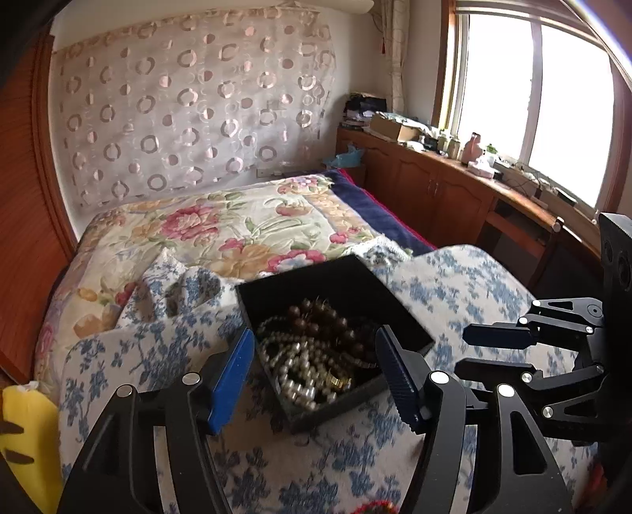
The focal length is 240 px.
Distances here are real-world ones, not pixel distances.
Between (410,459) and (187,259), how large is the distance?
0.811 meters

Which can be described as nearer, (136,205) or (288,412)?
(288,412)

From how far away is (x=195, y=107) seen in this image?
1329 mm

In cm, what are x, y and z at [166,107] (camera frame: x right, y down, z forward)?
(-107.7, -116.0, 121.0)

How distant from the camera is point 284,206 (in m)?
1.067

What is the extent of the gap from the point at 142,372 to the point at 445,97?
85.88 inches

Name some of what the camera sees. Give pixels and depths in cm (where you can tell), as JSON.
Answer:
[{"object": "bed", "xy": [237, 229], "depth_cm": 90.2}, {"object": "black jewelry box", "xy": [336, 312]}]

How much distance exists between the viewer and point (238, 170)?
1818mm

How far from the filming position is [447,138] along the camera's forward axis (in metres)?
1.365

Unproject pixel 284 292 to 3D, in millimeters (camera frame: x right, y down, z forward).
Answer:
(-30, 22, 231)

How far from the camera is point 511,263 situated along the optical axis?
1.261 metres

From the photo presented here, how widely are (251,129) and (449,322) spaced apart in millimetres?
1933

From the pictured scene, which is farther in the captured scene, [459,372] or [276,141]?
[276,141]

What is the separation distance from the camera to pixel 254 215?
998 millimetres

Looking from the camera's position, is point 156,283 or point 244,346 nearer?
point 244,346

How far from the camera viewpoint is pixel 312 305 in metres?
0.230

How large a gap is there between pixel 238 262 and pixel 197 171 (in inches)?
53.93

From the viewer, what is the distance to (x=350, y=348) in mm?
200
